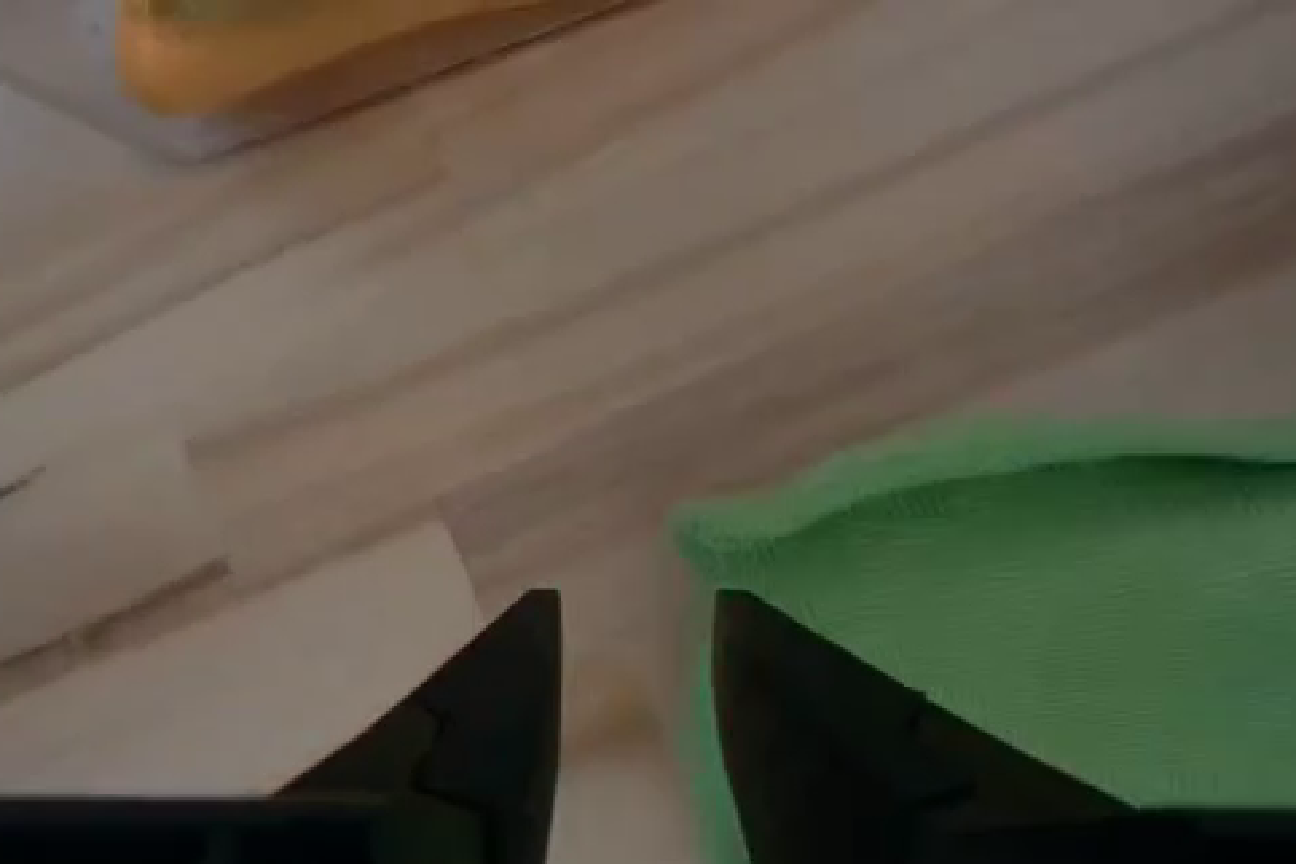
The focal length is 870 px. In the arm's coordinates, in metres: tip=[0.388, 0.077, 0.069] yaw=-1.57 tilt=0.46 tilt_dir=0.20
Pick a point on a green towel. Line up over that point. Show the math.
Green towel: pixel (1125, 580)
Where the gripper would land: (652, 617)
Offset right in the picture ≈ 0.092 m
Offset up in the picture ≈ 0.008 m
Picture right, in the arm's axes = (cos(yaw), sin(yaw)) = (cos(-1.57), sin(-1.57)) = (0.001, -1.000)
Picture up, in the arm's axes = (-sin(yaw), cos(yaw)) = (1.000, 0.001)
Move = offset right × picture right + offset up × picture up = 0.092 × (0.001, -1.000) + 0.008 × (1.000, 0.001) = (0.008, -0.092) m
Target = tip + move = (0.388, 0.077) + (0.008, -0.092) = (0.396, -0.015) m
Distance to move = √(0.008² + (-0.092)²) = 0.092 m
Already lined up (within 0.02 m)? 0.092 ≥ 0.02, so no
